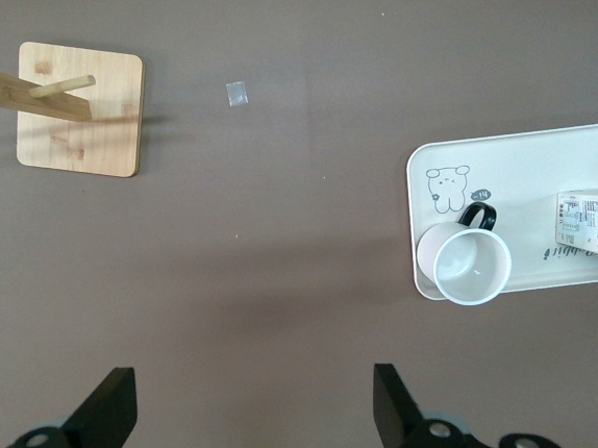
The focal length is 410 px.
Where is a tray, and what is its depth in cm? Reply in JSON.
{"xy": [516, 173], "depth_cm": 55.2}
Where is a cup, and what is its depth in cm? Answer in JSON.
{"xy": [463, 258], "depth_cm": 57.1}
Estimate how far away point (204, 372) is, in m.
0.593
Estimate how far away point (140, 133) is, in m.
0.544
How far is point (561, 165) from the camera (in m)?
0.551
